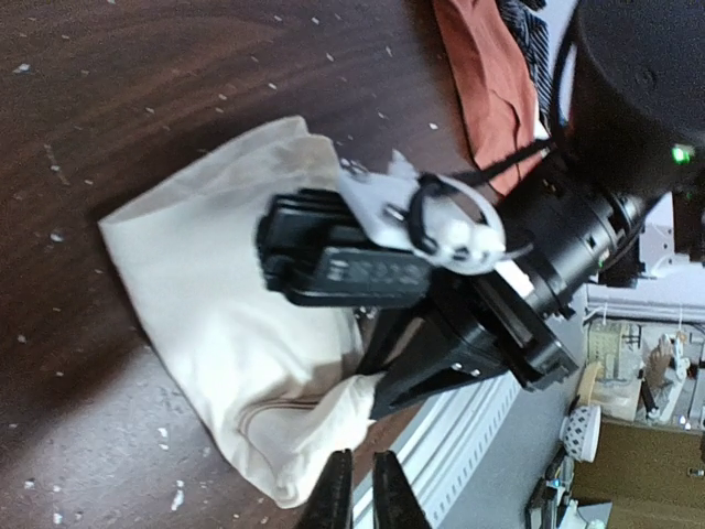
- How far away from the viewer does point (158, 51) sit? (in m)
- 0.126 metres.
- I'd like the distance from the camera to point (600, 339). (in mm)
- 735 millimetres.
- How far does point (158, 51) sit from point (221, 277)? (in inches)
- 4.2 inches.
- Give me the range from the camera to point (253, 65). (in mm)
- 160 millimetres.
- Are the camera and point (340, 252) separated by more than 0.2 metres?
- No.
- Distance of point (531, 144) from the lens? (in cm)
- 14.9 centimetres.
